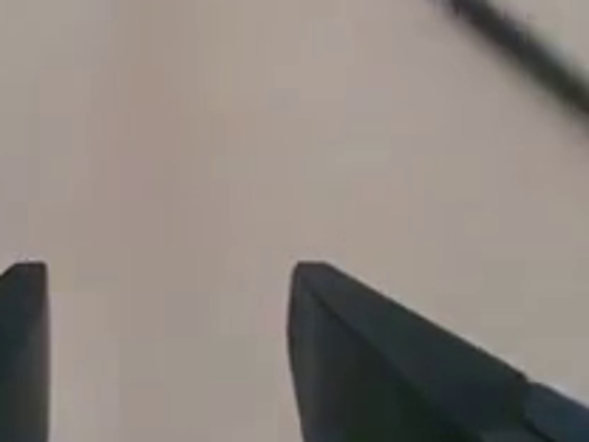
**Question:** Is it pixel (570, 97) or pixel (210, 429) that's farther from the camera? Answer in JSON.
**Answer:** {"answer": "pixel (570, 97)"}

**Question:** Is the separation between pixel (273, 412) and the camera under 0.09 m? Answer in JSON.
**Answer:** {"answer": false}

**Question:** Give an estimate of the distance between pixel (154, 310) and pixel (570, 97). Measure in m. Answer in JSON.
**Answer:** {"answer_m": 0.100}

